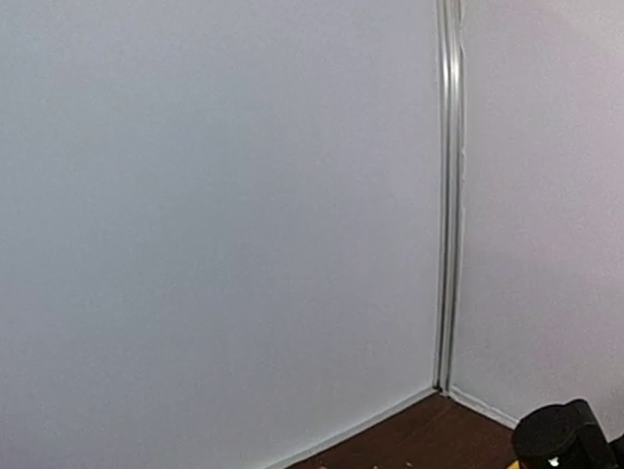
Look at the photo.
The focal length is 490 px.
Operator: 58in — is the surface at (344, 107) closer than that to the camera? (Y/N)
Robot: Y
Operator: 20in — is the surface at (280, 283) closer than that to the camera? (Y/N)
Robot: N
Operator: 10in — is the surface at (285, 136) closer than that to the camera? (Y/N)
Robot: N
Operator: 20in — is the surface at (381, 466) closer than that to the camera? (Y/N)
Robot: N
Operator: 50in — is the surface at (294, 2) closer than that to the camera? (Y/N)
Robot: Y
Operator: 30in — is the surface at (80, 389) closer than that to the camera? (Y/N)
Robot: Y
